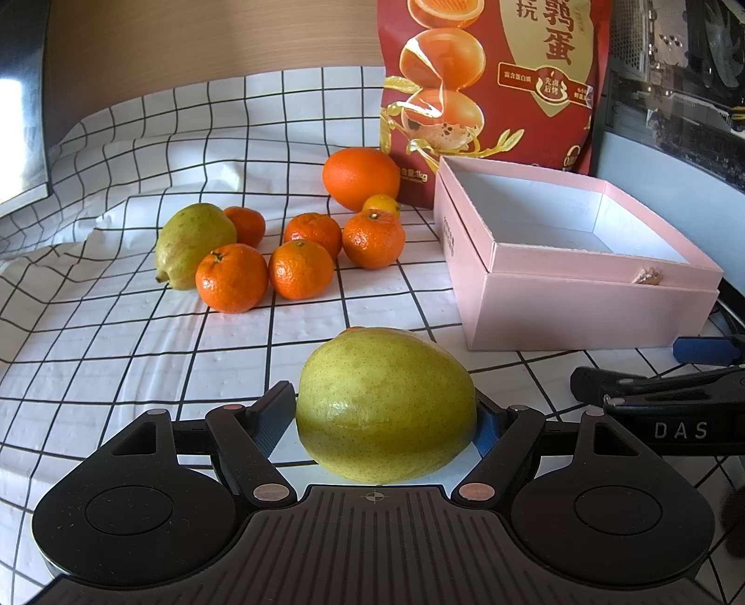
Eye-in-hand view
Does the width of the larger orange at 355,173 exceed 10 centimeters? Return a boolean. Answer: false
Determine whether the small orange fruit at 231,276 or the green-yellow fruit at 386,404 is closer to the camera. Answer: The nearer one is the green-yellow fruit.
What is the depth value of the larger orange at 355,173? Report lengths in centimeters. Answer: Roughly 31.8 centimeters.
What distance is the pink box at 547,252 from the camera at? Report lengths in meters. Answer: It's about 0.158 meters away.
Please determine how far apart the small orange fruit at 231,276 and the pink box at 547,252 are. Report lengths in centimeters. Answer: They're about 17.7 centimeters apart.
